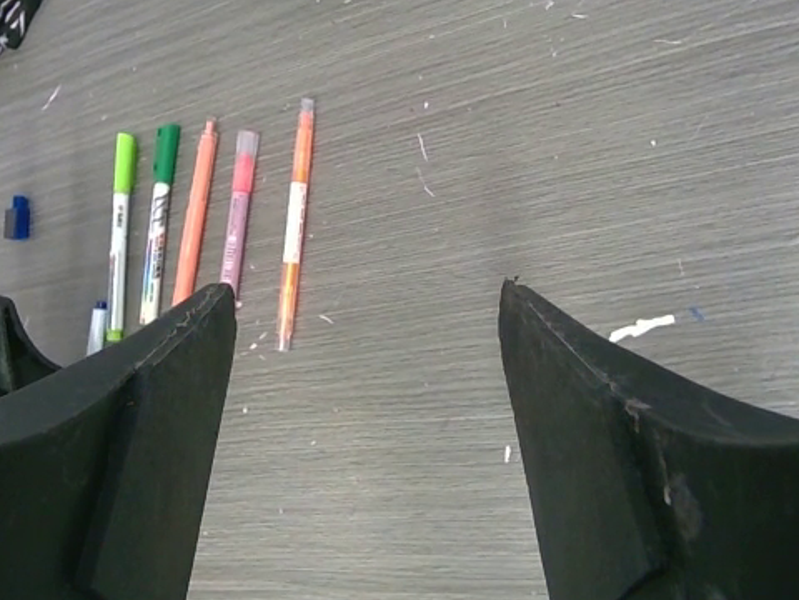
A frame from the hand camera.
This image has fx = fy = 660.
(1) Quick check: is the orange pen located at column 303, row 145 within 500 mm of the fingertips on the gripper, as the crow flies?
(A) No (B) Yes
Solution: (B)
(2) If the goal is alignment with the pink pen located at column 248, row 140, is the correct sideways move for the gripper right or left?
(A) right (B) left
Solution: (B)
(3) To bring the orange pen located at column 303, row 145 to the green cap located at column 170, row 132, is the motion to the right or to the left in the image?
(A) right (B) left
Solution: (B)
